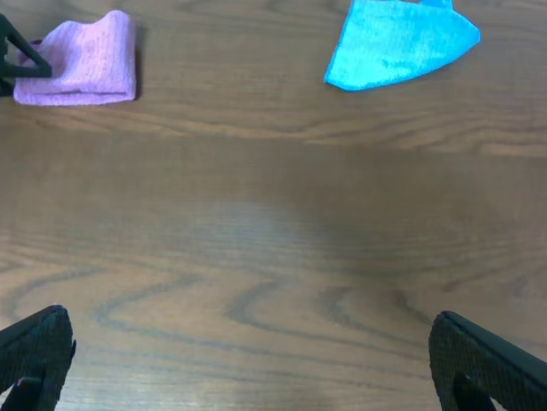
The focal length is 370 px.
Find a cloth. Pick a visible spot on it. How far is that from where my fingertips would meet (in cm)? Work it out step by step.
Where the fingertips would meet: at (246, 339), depth ≈ 9.5 cm
Cloth: at (403, 38), depth ≈ 51.3 cm
Ahead = object depth − fingertip depth = 51.3 − 9.5 = 41.8 cm
Right of the fingertips ≈ 21.9 cm
Down from the fingertips ≈ -26.6 cm
Straight-line distance = √(ahead² + right² + down²) = √(41.8² + 21.9² + (-26.6)²) = 54.2 cm
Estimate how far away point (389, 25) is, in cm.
53.0
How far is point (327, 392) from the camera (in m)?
0.347
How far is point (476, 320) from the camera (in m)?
0.377
